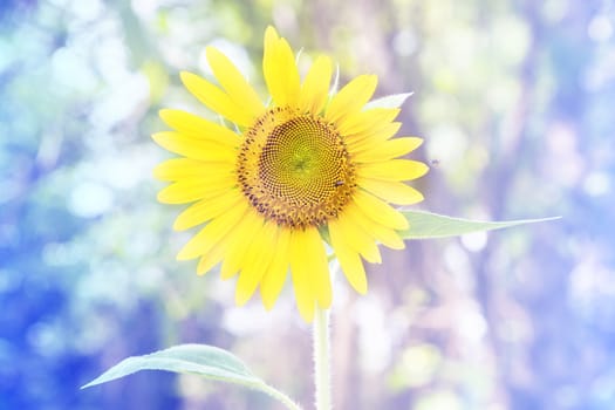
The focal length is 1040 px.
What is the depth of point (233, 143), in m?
0.510
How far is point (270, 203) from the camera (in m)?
0.524
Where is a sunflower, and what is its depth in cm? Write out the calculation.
Location: (286, 177)
Opposite edges: (180, 76), (401, 247)
Span in the image = sqrt((401 - 180)^2 + (247 - 76)^2) = 279 px
True span: about 13.6 cm
Distance from the camera = focal length * true span / span in the image = 1040 * 13.6 / 279 = 50.7 cm
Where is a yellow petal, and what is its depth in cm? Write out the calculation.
Location: (302, 273)
Opposite edges: (298, 230), (308, 322)
Span in the image = sqrt((308 - 298)^2 + (322 - 230)^2) = 93 px
True span: about 4.6 cm
Distance from the camera = focal length * true span / span in the image = 1040 * 4.6 / 93 = 51.4 cm
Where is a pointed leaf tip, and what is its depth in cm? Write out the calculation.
Location: (453, 225)
Opposite edges: (400, 232), (559, 218)
Span in the image = sqrt((559 - 400)^2 + (232 - 218)^2) = 160 px
True span: about 7.7 cm
Distance from the camera = focal length * true span / span in the image = 1040 * 7.7 / 160 = 50.0 cm
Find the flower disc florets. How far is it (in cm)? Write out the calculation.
Location: (295, 169)
Opposite edges: (257, 121), (335, 216)
Span in the image = sqrt((335 - 257)^2 + (216 - 121)^2) = 123 px
True span: about 6.1 cm
Distance from the camera = focal length * true span / span in the image = 1040 * 6.1 / 123 = 51.6 cm
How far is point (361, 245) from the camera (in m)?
0.499
